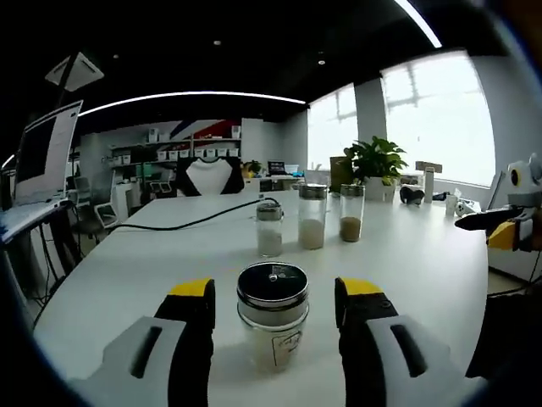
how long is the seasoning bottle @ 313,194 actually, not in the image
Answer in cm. 12.3 centimetres
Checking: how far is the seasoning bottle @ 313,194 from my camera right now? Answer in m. 0.315 metres
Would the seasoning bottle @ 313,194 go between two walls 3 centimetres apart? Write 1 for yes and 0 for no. 0
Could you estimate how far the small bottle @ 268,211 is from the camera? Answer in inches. 11.5 inches
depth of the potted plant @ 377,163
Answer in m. 0.836 metres
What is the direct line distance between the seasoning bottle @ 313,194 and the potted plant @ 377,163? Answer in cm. 73.1 centimetres
